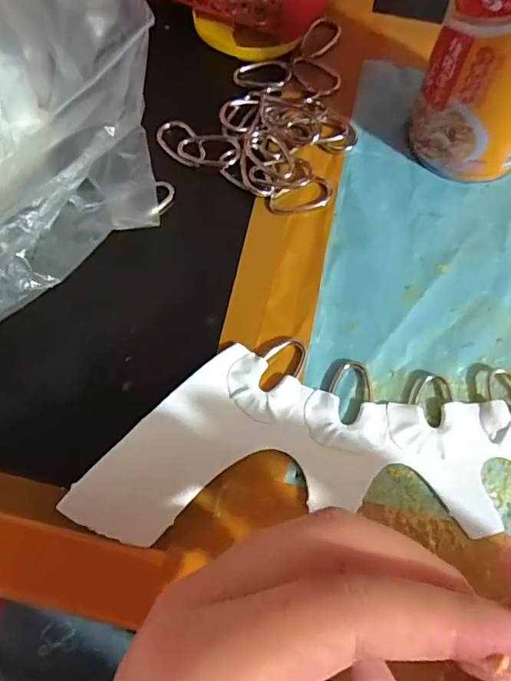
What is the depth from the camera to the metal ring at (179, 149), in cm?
27.3
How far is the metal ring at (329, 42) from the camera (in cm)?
30.2
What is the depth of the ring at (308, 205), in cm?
26.2
